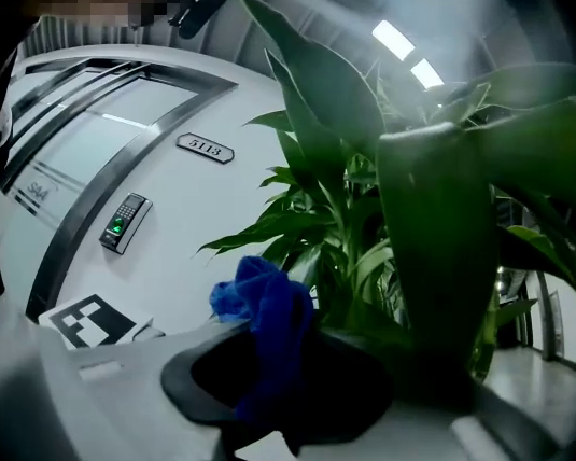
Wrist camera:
Find the distance between pixel 250,100 and the camera. I need it in cm. Tell me briefly.
=> The estimated depth of pixel 250,100 from the camera is 97.5 centimetres.
Depth to pixel 283,143, please. I need it in cm. Tell me briefly.
=> Seen from the camera, pixel 283,143 lies at a depth of 26.8 centimetres.
Who's farther from the camera here, pixel 209,137 or pixel 222,211? Tell me briefly.
=> Between pixel 209,137 and pixel 222,211, the greater distance from the camera belongs to pixel 209,137.
How far is pixel 158,226 from where the picture was taken? I need it in cm. Tell me briefly.
=> From where the picture was taken, pixel 158,226 is about 41.5 centimetres away.
Length of the straight line joining pixel 209,137 and pixel 156,290? I need it in cm. Tell me briefly.
=> The actual distance between pixel 209,137 and pixel 156,290 is close to 67.4 centimetres.
How far apart, point to point, are pixel 283,143 and pixel 250,100? I need it in cm. Tell me briefly.
=> The real-world distance between pixel 283,143 and pixel 250,100 is approximately 107.9 centimetres.
How much distance separates the camera from pixel 186,287? I need it in cm. Tell me briefly.
=> The range from the camera to pixel 186,287 is 38.8 centimetres.
